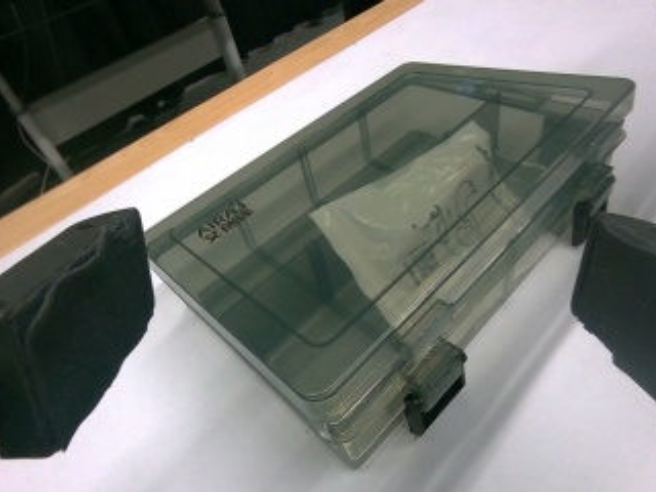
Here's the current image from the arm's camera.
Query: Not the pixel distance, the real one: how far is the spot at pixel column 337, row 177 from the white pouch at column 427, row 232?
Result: Around 9.8 cm.
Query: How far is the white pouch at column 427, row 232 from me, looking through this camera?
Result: 19.1 cm.
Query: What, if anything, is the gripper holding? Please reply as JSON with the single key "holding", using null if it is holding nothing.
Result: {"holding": null}
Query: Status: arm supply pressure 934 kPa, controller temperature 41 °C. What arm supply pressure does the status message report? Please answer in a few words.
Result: 934 kPa
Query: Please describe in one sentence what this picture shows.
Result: A translucent, smoke-coloured plastic case with a white packet inside rests on a white surface with a wood-coloured edge, between two dark gripper fingers.
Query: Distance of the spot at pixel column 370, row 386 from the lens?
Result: Somewhere near 13.0 cm.
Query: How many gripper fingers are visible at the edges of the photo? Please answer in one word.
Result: Two
